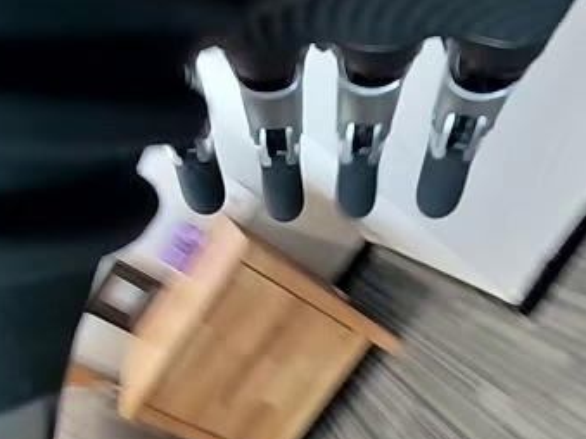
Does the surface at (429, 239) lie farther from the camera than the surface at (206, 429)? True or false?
False
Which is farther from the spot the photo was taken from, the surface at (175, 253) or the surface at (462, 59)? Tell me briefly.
The surface at (175, 253) is farther.
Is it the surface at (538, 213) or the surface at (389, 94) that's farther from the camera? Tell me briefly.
The surface at (538, 213), by depth.
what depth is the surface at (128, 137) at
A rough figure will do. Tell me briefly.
It's about 63 mm away.
